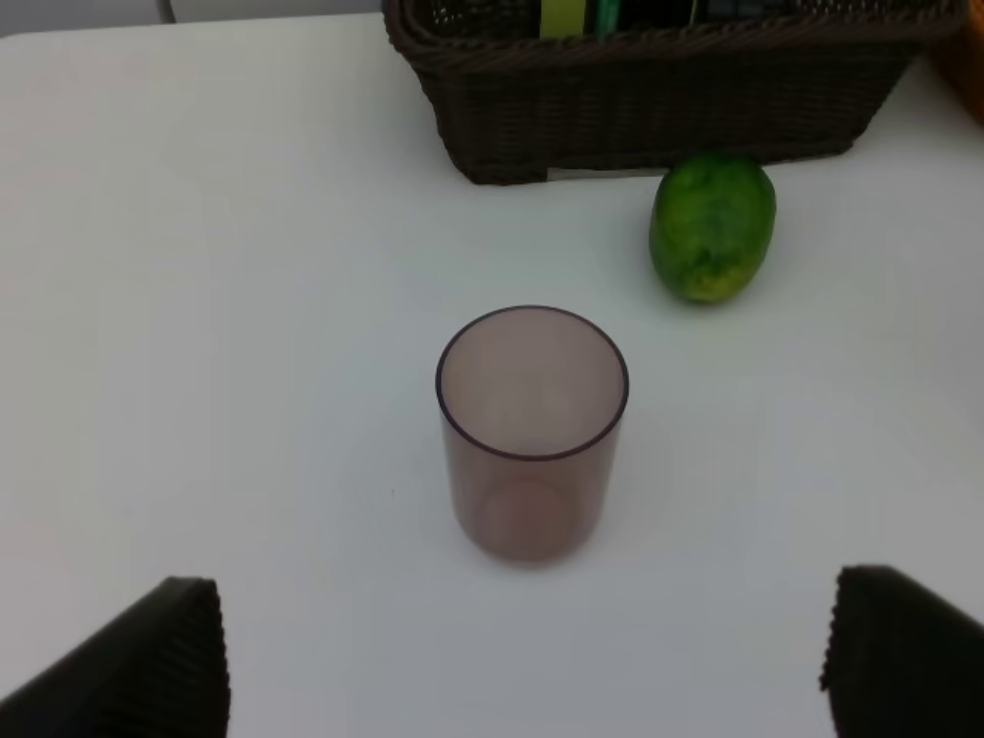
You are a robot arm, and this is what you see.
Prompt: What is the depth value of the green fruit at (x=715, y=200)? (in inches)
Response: about 17.8 inches

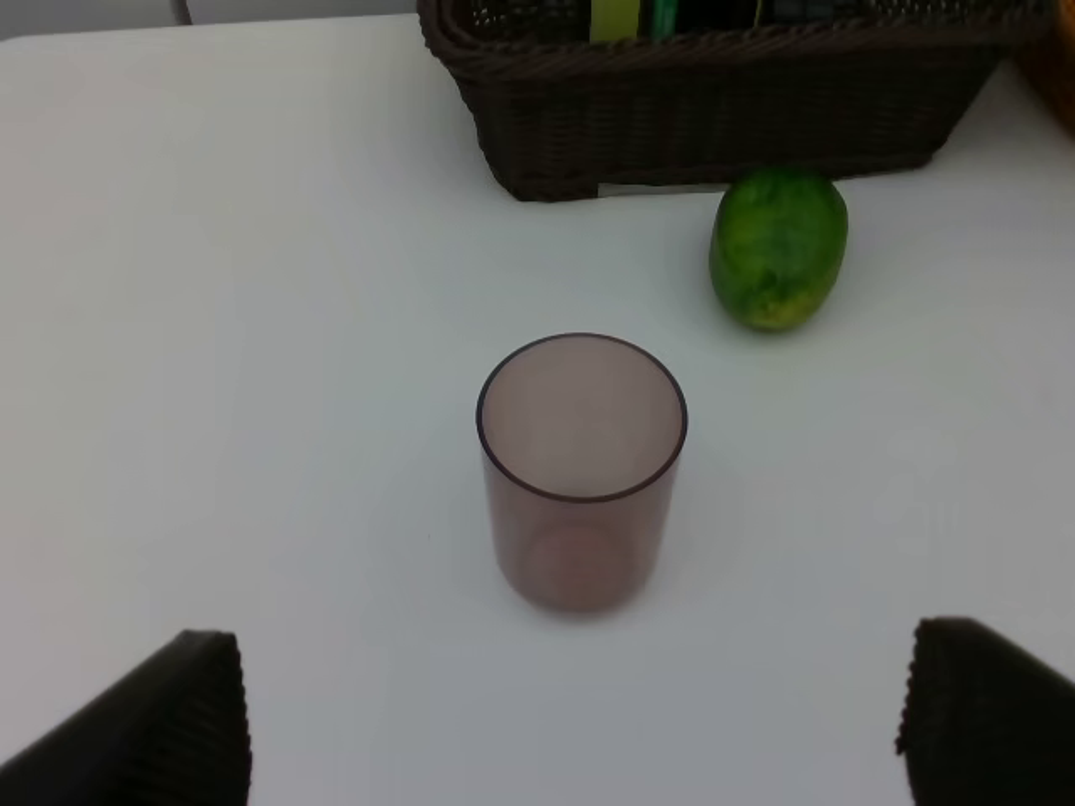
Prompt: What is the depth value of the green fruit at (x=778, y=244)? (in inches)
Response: about 17.7 inches

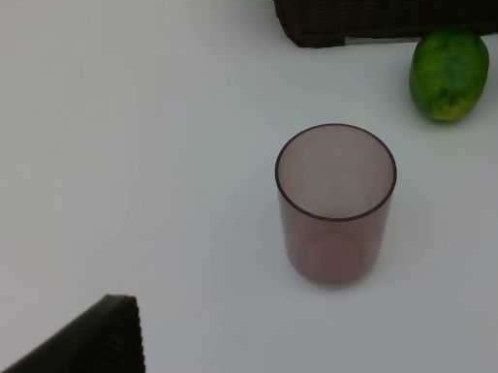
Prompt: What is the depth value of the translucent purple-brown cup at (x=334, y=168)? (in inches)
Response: about 15.0 inches

